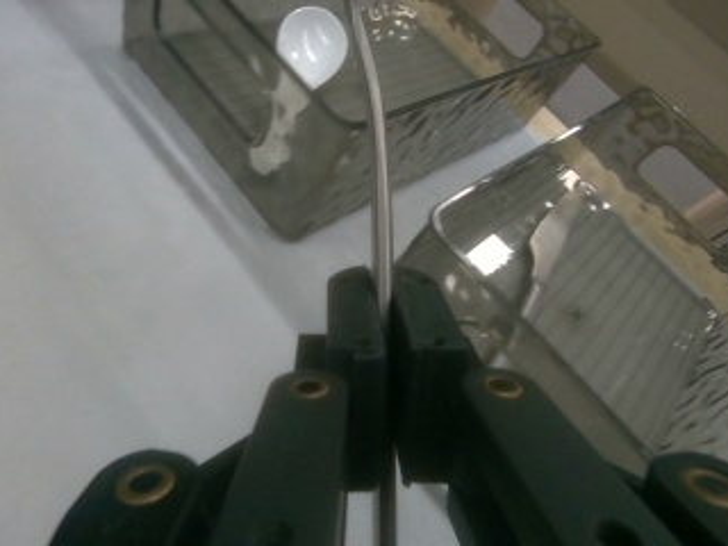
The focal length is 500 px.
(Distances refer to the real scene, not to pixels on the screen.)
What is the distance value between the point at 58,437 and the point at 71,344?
0.033 m

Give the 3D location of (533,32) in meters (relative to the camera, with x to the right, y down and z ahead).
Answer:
(0.123, -0.175, 0.368)

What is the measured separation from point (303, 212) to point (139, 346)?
0.290 ft

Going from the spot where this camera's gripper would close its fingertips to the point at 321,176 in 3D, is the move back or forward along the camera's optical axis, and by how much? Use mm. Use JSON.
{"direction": "forward", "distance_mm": 88}

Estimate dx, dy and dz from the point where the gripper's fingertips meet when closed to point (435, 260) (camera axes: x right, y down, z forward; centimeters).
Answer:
(2.3, -1.1, 6.0)

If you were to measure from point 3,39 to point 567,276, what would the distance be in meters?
0.334

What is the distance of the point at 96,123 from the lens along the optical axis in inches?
8.87

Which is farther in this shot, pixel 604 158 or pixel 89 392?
pixel 604 158

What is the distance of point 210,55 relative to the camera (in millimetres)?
210

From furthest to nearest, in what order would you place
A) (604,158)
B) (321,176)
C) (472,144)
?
(604,158) → (472,144) → (321,176)

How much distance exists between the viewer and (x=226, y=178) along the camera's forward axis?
0.241 metres

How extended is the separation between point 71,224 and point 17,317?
45mm

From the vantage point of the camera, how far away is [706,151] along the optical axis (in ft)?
1.077

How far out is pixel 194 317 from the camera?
19.7 centimetres

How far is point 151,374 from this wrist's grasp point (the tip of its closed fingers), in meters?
0.108

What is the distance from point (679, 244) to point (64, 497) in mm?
393

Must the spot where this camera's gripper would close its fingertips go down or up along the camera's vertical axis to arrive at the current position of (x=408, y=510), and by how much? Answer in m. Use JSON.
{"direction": "down", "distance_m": 0.086}

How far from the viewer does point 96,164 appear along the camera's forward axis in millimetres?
214

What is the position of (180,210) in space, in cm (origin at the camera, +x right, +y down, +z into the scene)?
(-8.4, -2.9, 22.1)

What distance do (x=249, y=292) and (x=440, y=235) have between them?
9.1cm

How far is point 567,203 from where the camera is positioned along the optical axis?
359mm

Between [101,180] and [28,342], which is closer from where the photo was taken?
[28,342]

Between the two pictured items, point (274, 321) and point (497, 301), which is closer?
point (497, 301)

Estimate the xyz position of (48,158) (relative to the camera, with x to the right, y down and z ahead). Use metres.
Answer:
(-0.137, -0.050, 0.205)

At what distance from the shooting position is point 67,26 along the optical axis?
24.9cm

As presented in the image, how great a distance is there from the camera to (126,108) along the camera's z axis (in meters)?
0.238

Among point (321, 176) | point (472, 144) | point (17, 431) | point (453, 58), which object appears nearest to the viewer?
point (17, 431)
